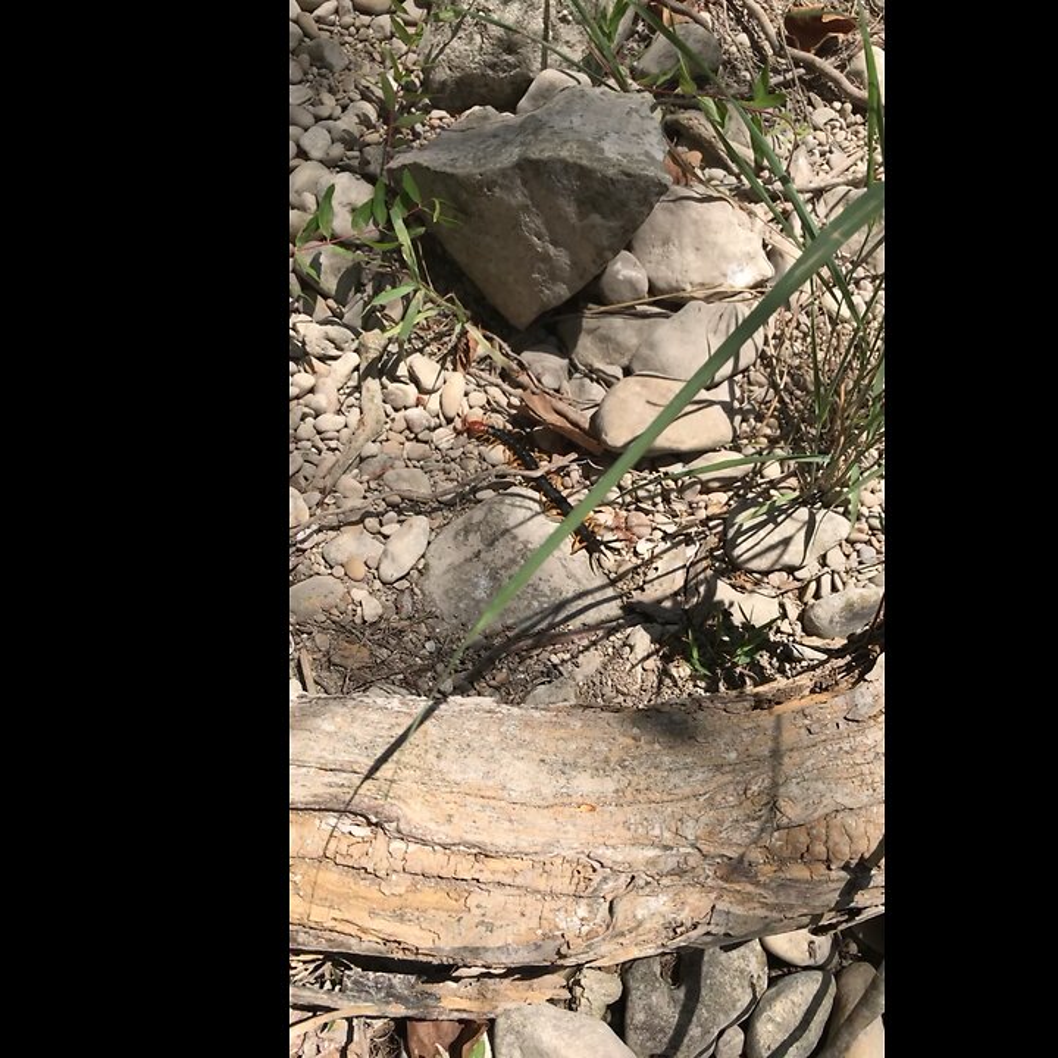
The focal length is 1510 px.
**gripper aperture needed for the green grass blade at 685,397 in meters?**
0.01 meters

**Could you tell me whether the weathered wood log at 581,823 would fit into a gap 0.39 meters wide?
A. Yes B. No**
A

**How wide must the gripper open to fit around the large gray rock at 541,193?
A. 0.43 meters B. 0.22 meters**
B

